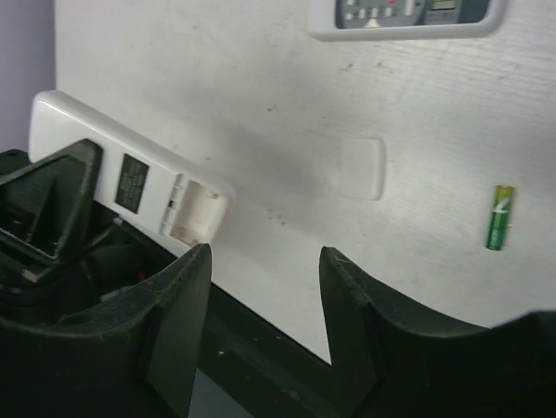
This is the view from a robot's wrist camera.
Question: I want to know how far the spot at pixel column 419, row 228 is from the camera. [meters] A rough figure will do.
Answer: 0.28m

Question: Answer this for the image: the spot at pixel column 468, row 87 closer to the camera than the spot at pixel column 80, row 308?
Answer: yes

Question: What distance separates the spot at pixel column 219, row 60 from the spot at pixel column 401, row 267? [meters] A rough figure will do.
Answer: 0.26m

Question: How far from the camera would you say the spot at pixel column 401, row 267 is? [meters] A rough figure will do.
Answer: 0.29m

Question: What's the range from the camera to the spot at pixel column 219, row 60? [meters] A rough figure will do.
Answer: 0.36m

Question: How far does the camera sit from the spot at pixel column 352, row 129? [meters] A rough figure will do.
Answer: 0.30m

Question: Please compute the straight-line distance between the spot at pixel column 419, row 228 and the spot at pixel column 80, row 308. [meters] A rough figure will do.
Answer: 0.37m

